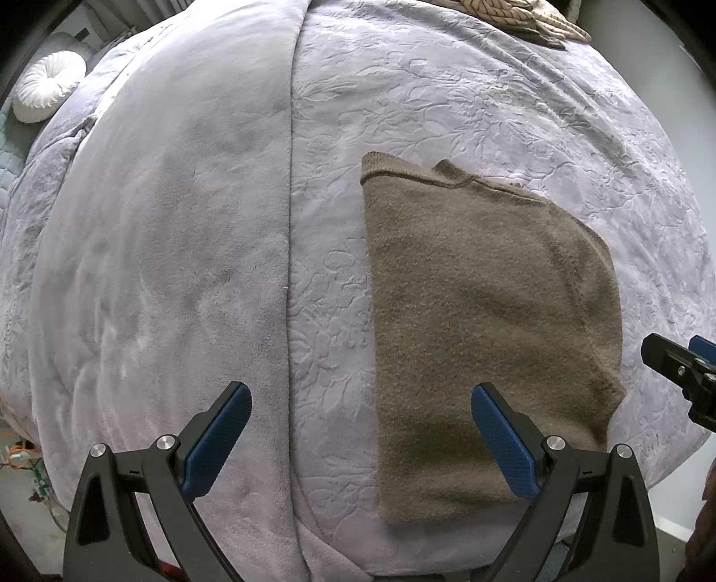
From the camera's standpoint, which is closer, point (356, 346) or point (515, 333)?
point (515, 333)

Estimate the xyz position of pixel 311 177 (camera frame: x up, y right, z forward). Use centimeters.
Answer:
(12.2, -4.5, 24.7)

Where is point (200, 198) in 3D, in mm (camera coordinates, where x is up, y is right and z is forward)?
(109, -163, 238)

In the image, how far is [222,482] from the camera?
199 mm

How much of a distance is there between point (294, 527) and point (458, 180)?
373 mm

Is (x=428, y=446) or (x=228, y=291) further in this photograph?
(x=228, y=291)

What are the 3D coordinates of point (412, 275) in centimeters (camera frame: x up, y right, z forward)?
(2.1, 4.1, 20.4)

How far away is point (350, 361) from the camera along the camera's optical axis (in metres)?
0.236

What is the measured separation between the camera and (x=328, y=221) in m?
0.240

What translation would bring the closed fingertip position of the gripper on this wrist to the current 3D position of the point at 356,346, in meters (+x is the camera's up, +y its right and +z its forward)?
(-0.003, -0.001, 0.107)

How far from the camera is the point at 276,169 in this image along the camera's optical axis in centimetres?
24.7

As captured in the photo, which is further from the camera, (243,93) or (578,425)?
(243,93)

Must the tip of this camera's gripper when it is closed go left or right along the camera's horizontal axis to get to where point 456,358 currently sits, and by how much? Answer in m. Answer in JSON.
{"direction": "right", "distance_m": 0.071}

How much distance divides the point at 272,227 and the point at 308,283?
64 mm

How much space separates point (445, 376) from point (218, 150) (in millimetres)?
314

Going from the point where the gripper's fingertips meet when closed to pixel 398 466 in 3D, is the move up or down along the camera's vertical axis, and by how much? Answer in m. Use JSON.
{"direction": "down", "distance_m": 0.086}

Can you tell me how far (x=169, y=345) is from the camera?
8.69 inches

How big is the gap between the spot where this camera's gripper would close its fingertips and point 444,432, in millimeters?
95

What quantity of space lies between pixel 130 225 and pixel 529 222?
43.5cm

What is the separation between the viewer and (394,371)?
0.191 meters

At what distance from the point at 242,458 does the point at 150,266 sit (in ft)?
0.707

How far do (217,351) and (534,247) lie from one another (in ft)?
0.970

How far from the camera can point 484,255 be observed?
8.10 inches

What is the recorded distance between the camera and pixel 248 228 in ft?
0.787

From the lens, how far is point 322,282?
0.240m
